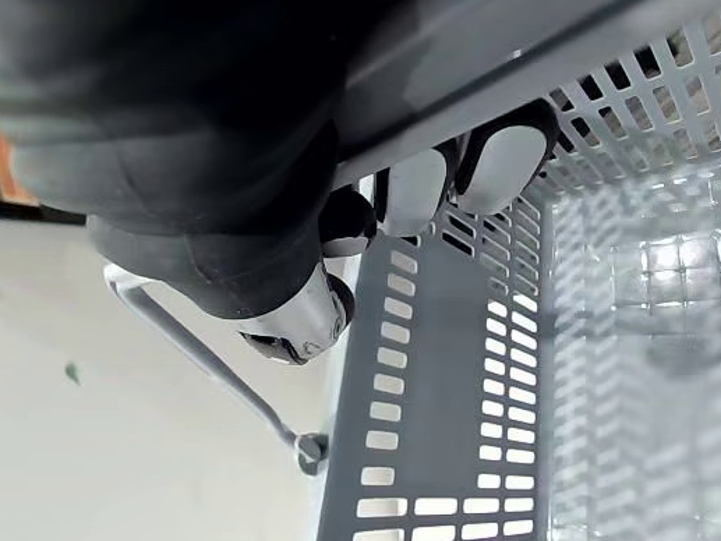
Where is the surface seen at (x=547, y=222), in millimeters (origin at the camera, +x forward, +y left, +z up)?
(332, -141, 37)

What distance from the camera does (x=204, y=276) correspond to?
0.07m

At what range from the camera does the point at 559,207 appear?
1.082 feet

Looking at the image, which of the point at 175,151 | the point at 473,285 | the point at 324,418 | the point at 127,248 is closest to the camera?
the point at 175,151

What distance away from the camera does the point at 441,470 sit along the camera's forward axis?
230 millimetres

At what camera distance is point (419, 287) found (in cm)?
23.2

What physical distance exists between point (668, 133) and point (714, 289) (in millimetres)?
97

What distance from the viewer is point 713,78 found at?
212mm

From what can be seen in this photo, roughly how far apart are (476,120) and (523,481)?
0.28 meters

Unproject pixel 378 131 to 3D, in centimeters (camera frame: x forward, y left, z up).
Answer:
(7.7, -0.3, 2.5)

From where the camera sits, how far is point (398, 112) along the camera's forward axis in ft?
0.24

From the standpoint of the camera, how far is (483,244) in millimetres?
279

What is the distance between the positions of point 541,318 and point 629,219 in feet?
0.29

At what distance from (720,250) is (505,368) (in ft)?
0.47

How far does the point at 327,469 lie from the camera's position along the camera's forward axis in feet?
0.58

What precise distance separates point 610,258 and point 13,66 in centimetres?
33.7

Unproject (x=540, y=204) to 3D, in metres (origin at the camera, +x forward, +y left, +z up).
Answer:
(0.333, -0.137, 0.051)

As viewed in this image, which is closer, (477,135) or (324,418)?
(477,135)

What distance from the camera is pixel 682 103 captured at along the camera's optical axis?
0.748 ft

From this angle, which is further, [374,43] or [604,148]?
[604,148]

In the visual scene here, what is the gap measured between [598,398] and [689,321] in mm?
70

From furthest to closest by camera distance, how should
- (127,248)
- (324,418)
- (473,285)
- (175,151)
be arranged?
1. (473,285)
2. (324,418)
3. (127,248)
4. (175,151)

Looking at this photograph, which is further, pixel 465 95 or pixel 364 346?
pixel 364 346
